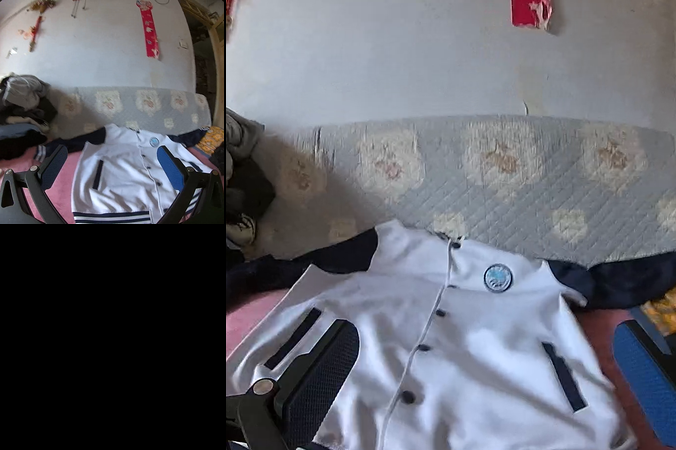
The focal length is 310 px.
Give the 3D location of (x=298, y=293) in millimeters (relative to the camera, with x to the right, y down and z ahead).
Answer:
(-300, 129, 526)

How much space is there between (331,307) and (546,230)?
1.691ft

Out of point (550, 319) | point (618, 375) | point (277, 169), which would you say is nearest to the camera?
point (618, 375)

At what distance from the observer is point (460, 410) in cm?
29.8

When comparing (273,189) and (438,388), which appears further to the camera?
(273,189)

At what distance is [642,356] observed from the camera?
7.6 centimetres

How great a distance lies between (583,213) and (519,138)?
25.0cm

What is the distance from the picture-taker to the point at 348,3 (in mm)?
738

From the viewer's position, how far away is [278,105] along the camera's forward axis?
0.859 meters

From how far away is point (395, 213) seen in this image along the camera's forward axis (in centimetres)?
77.7

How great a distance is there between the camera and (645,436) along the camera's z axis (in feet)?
0.751

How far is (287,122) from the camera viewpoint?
34.15 inches

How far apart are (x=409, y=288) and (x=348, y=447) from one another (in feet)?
1.221

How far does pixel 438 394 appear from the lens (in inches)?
12.81

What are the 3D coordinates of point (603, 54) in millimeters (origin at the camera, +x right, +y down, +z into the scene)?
(423, -502, 690)

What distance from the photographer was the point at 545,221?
0.715 m

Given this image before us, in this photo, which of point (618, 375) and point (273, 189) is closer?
point (618, 375)

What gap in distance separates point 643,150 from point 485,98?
459mm

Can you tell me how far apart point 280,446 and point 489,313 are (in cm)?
50.3

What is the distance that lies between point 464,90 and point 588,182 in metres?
0.421

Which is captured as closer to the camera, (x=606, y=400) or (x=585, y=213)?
(x=606, y=400)

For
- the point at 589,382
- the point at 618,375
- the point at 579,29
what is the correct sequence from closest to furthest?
1. the point at 589,382
2. the point at 618,375
3. the point at 579,29

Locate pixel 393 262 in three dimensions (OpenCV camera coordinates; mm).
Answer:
(-133, 86, 688)
